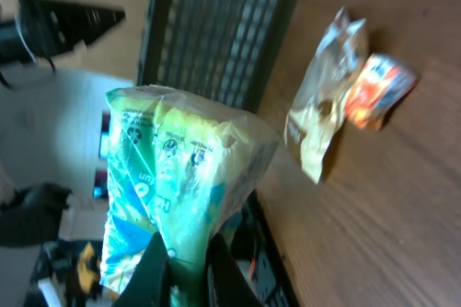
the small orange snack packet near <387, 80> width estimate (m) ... 0.050
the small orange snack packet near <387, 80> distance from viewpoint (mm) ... 315
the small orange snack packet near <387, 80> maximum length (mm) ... 77
